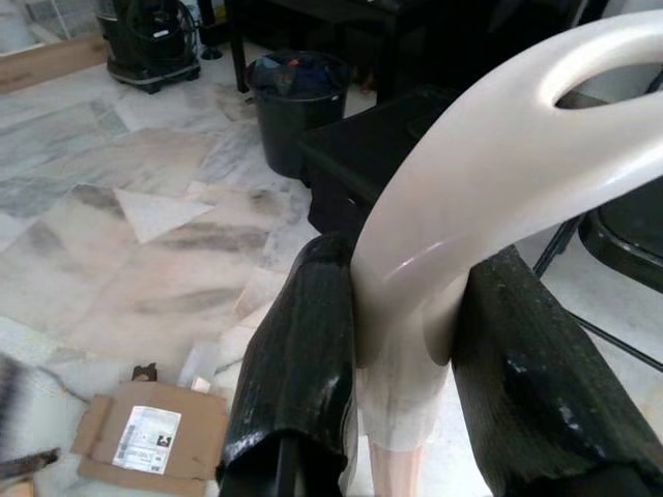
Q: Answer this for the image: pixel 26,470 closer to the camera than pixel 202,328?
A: yes
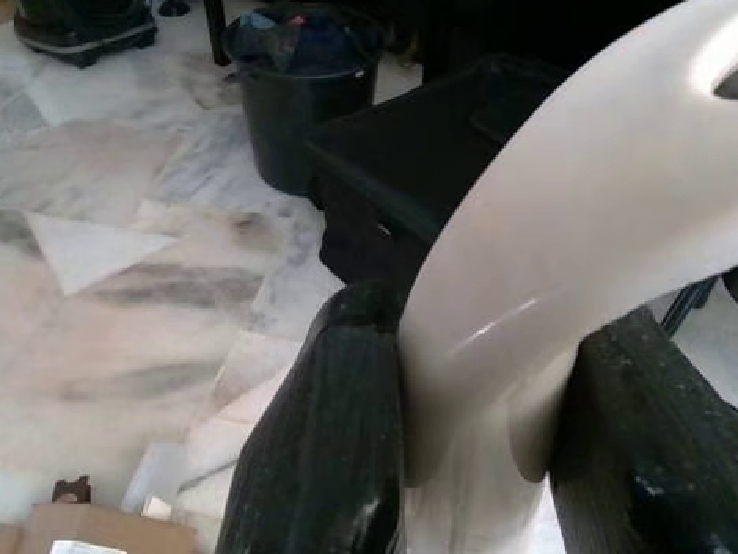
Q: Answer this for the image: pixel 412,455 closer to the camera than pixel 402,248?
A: yes
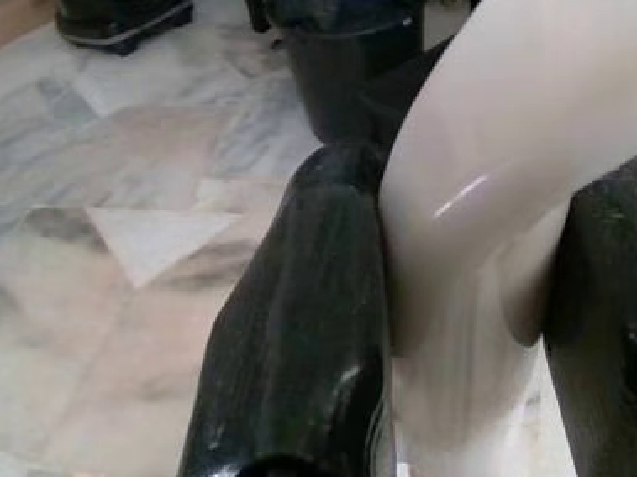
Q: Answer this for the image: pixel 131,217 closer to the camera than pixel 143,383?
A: no
